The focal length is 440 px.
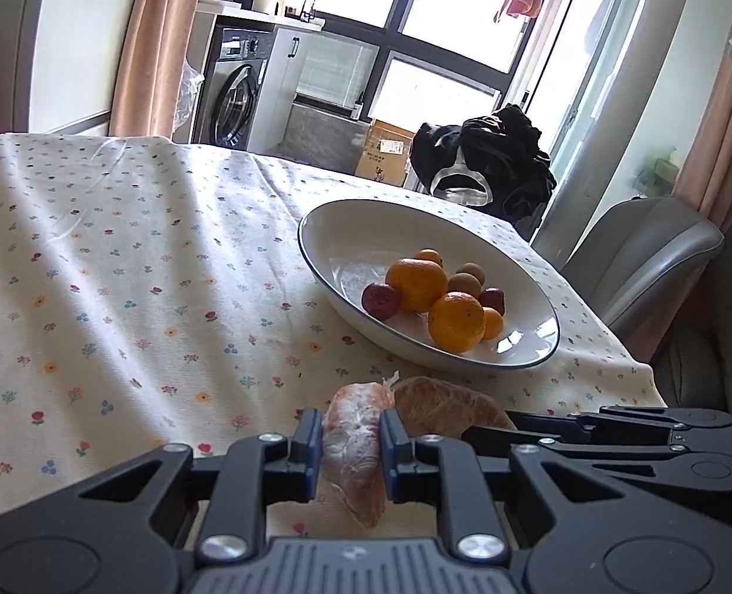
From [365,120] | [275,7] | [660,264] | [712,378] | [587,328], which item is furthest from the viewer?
[365,120]

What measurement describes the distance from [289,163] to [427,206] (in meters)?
0.184

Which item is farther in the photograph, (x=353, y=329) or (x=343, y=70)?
(x=343, y=70)

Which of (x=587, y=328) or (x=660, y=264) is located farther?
(x=660, y=264)

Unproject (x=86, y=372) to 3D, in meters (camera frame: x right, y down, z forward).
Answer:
(-0.139, 0.036, 0.184)

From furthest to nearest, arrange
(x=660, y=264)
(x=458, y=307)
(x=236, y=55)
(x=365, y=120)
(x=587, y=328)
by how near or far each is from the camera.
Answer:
(x=365, y=120), (x=236, y=55), (x=660, y=264), (x=587, y=328), (x=458, y=307)

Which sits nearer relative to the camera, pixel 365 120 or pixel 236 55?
pixel 236 55

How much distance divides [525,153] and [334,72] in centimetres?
194.9

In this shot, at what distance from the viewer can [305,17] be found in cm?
234.9

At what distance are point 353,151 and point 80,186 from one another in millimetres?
2618

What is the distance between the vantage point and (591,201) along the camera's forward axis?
125.3 cm

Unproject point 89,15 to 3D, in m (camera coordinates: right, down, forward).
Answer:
(-0.642, -0.678, 0.719)

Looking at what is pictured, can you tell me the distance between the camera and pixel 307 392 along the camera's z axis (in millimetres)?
235

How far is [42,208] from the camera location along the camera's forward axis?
0.922ft

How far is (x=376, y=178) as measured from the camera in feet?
8.352

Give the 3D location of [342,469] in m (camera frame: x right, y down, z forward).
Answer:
(-0.007, 0.051, 0.122)

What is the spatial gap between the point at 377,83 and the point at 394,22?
1.465ft

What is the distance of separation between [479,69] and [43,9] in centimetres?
252.6

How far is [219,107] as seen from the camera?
1.628 m

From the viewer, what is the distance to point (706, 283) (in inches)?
45.72

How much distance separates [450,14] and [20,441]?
2969 mm

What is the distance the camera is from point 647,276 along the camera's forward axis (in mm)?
876

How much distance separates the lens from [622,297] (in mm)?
934
